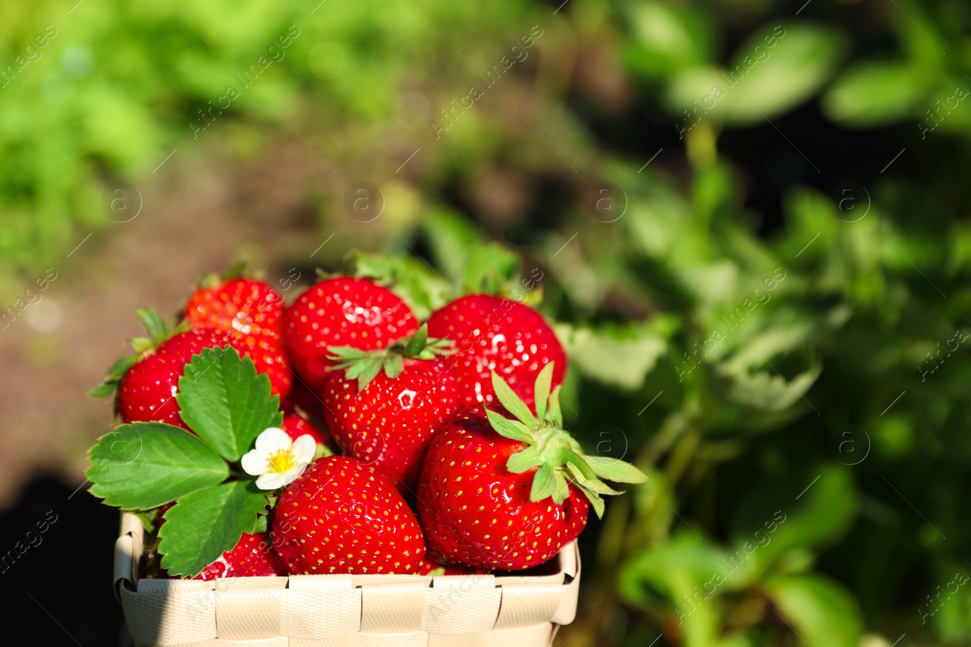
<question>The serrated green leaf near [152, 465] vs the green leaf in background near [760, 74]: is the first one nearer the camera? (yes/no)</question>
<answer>yes</answer>
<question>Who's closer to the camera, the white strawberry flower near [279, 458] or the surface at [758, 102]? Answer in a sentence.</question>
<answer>Between the white strawberry flower near [279, 458] and the surface at [758, 102], the lens is nearest to the white strawberry flower near [279, 458].</answer>
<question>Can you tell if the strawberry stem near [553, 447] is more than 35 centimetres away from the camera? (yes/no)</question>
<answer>no</answer>
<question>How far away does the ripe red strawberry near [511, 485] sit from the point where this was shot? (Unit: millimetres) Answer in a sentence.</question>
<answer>Along the camera's viewing axis, the ripe red strawberry near [511, 485] is 267 millimetres out.</answer>
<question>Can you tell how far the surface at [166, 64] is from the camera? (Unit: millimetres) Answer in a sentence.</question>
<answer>Relative to the camera, the surface at [166, 64] sits at a depth of 713 millimetres.</answer>
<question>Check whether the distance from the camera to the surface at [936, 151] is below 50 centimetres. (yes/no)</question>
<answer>no</answer>
